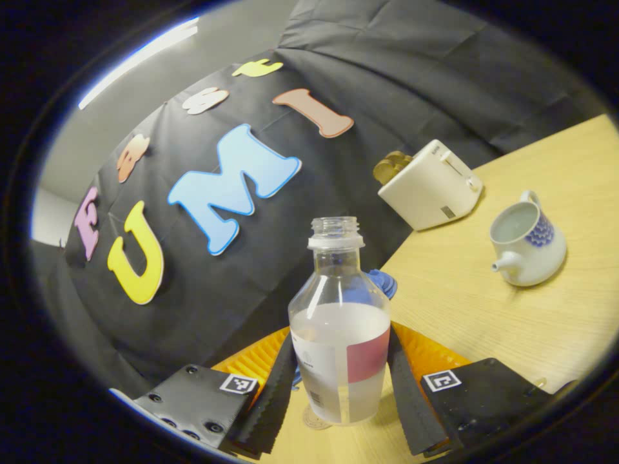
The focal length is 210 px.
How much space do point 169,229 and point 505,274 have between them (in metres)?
0.765

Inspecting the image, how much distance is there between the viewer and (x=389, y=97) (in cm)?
50.2

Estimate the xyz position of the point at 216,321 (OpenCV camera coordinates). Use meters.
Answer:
(-0.285, 0.298, 0.517)

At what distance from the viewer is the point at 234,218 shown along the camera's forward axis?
1.796 feet

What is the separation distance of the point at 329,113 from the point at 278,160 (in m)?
0.260

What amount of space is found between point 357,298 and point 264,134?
25.25 inches

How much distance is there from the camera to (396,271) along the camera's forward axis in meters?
0.435

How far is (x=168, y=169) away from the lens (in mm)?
570

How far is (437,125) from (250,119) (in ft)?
1.959

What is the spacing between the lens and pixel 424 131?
0.465 meters

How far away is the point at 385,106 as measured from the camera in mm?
520

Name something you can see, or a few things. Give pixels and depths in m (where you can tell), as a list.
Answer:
- white toaster (428, 187): 0.335 m
- water bottle (341, 303)
- wooden table (502, 321)
- teapot (527, 242)

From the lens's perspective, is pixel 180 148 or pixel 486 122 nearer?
pixel 486 122

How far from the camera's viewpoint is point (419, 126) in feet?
1.543

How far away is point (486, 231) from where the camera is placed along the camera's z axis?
0.787 feet

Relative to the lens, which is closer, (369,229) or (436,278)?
(436,278)

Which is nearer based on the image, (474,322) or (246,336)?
(474,322)

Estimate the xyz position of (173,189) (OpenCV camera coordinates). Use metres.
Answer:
(-0.454, -0.158, 0.558)
